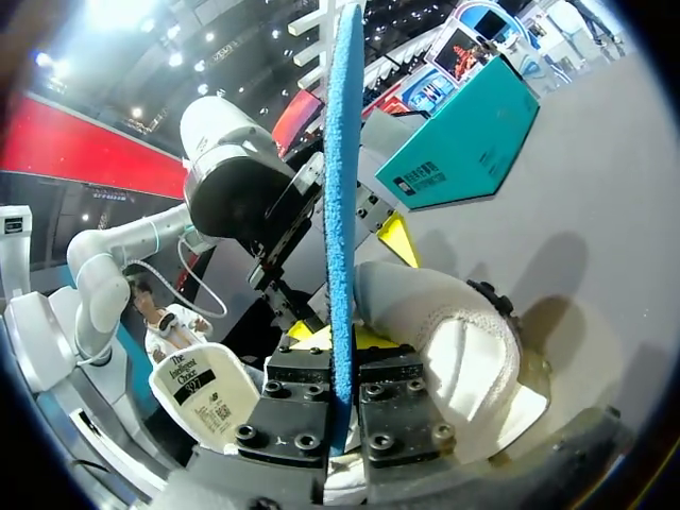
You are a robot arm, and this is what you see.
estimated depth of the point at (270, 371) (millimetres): 66
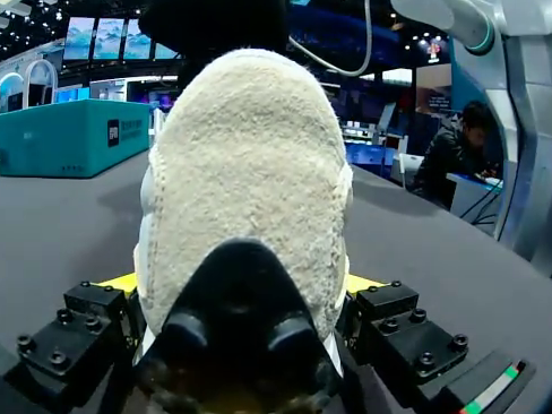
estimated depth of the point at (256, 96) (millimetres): 65
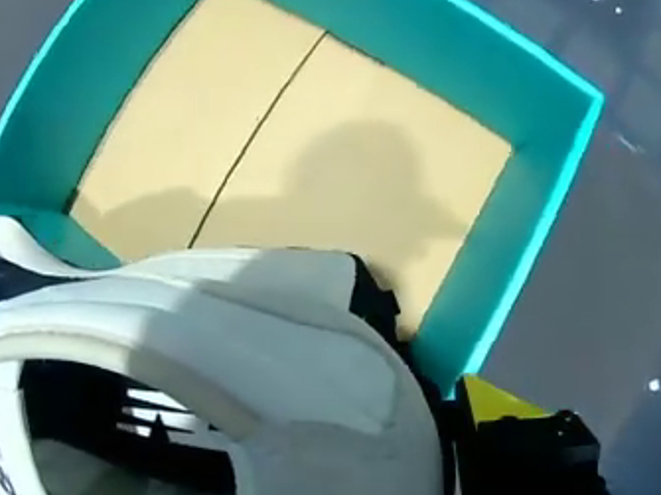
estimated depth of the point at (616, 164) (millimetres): 364
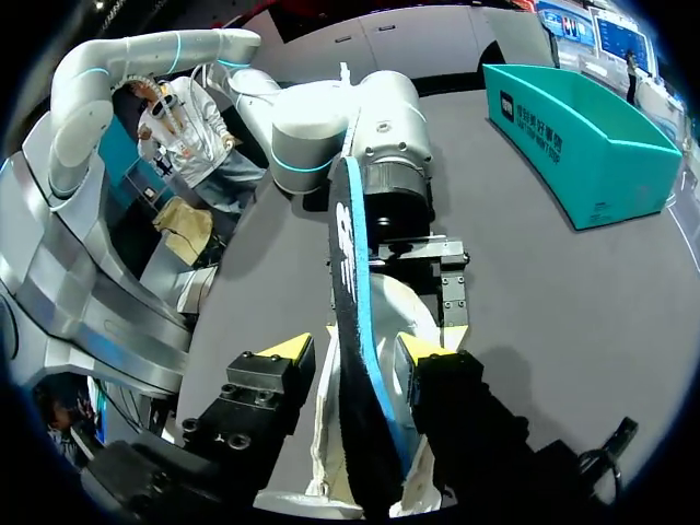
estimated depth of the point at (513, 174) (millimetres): 296
